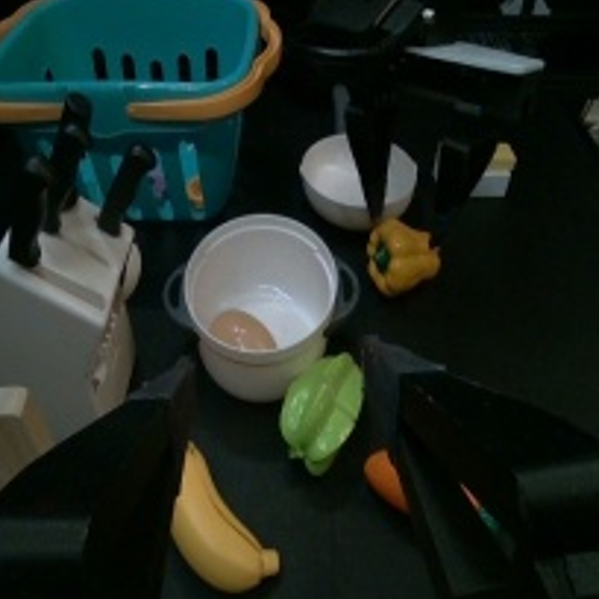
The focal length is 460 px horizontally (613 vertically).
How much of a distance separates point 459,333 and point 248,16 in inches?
12.81

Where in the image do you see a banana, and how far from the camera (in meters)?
(224, 521), 0.285 meters

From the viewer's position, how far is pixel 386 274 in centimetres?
42.9

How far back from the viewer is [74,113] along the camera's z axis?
24.8 cm

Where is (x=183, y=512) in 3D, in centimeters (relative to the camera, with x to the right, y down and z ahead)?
(-7.2, 10.0, 28.2)

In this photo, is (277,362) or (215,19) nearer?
(277,362)

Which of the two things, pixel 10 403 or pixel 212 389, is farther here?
pixel 212 389

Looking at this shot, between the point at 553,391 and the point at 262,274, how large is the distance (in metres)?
0.258

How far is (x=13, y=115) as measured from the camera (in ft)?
1.231

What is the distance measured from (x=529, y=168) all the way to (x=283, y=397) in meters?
0.403

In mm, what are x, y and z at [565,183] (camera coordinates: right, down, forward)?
(315, -103, 561)

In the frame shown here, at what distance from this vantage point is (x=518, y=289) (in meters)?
0.460

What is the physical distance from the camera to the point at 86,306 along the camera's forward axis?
0.853 feet

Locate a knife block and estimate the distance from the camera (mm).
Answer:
(60,286), 255 mm

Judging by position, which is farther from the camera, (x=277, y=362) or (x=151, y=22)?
(x=151, y=22)

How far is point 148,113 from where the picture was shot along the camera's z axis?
0.378 metres

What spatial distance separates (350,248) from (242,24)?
222mm

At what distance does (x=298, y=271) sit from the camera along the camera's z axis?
0.415 metres

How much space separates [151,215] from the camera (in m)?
0.488

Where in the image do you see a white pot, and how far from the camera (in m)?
[262, 295], 0.428 m
